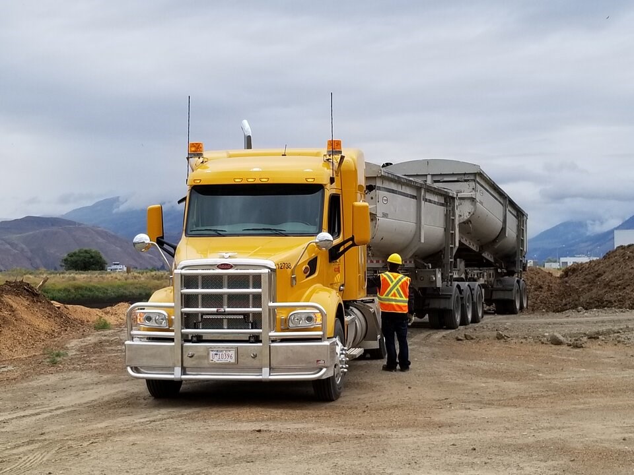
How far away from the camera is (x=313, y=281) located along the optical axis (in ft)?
35.6

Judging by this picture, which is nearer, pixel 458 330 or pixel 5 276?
pixel 458 330

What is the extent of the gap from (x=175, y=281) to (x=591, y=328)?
12975mm

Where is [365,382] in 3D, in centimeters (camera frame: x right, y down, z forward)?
(68, 202, 1216)

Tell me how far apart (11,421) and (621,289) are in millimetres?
22531

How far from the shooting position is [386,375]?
12.9 meters

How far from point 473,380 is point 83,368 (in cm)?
656

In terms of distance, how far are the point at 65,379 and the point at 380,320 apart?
4930 mm

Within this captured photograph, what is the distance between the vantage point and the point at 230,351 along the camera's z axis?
32.7 ft

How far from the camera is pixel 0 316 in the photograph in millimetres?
19000

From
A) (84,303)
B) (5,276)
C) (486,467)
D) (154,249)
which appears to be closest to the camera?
(486,467)

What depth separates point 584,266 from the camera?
36.7 m

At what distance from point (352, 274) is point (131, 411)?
3.88 meters

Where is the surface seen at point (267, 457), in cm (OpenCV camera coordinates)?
(-43, 189, 749)

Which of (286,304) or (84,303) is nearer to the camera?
(286,304)

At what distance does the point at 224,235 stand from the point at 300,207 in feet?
3.40

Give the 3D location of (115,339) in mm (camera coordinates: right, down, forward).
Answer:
(-4482, 2274, 19484)

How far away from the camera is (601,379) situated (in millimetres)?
12156

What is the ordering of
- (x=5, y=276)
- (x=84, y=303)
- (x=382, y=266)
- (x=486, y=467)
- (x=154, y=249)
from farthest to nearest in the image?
(x=5, y=276), (x=84, y=303), (x=382, y=266), (x=154, y=249), (x=486, y=467)

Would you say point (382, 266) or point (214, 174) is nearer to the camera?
point (214, 174)

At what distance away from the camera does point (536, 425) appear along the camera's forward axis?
28.6ft

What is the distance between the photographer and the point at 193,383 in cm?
1259

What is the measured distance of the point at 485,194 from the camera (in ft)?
76.3
